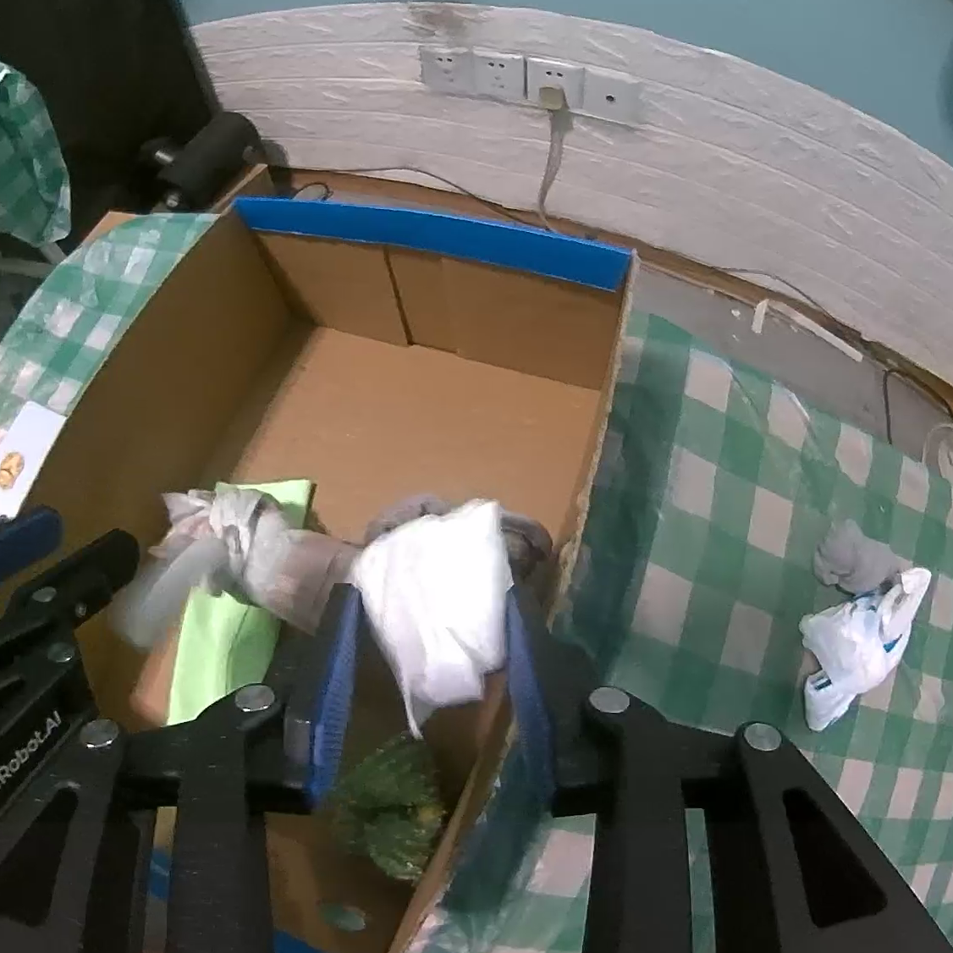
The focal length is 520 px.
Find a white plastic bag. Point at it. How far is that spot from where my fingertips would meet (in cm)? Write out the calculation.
Where the fingertips would meet: at (433, 615), depth ≈ 12.9 cm
White plastic bag: at (434, 581), depth ≈ 12.3 cm
Forward = object depth - fingertip depth = 12.3 - 12.9 = -0.6 cm
Right of the fingertips ≈ 0.0 cm
Down from the fingertips ≈ -1.0 cm
Straight-line distance = √(forward² + right² + down²) = √((-0.6)² + 0.0² + (-1.0)²) = 1.2 cm
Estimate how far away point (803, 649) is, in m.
0.229
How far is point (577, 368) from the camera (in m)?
0.283
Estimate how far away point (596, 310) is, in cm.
23.5
